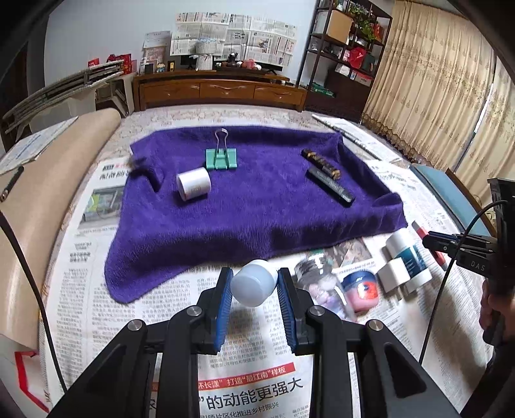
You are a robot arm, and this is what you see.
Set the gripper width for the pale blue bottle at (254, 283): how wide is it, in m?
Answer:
0.03 metres
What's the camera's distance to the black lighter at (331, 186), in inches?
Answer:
10 inches
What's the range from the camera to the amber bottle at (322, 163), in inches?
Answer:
12 inches
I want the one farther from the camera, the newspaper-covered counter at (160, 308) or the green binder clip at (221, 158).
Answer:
The green binder clip
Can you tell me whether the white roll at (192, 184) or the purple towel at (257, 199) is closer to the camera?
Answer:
The white roll
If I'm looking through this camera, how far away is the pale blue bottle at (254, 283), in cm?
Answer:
10 centimetres
